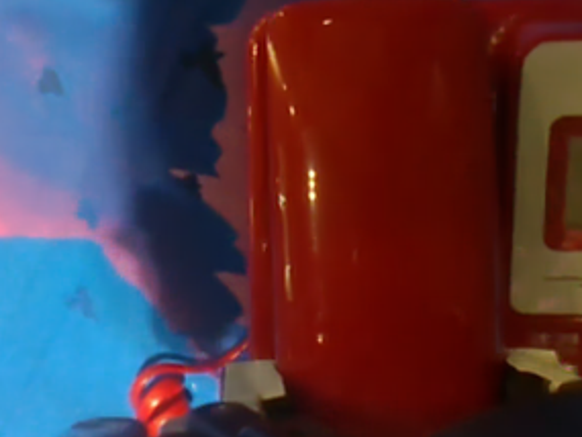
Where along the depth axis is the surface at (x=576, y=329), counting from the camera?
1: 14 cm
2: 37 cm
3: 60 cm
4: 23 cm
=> 4
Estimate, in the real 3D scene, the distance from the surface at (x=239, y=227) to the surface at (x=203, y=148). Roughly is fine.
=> 3 cm
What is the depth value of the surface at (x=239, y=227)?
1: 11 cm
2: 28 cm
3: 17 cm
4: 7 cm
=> 2
